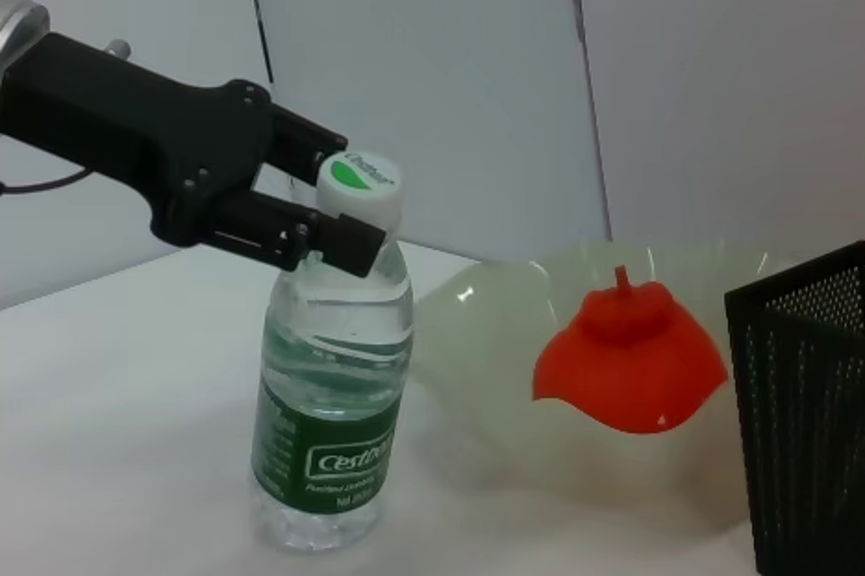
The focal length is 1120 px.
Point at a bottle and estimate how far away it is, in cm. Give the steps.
Position in the image: (336, 326)
Edge pixels: (264, 343), (407, 361)
Span in the image = sqrt((407 - 264)**2 + (361 - 343)**2) = 144 px
Physical span ~ 6.0 cm
Distance = focal length * physical span / span in the image = 1120 * 6.0 / 144 = 46.7 cm
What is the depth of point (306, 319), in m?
0.46
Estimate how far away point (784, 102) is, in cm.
57.8
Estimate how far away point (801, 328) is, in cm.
37.4
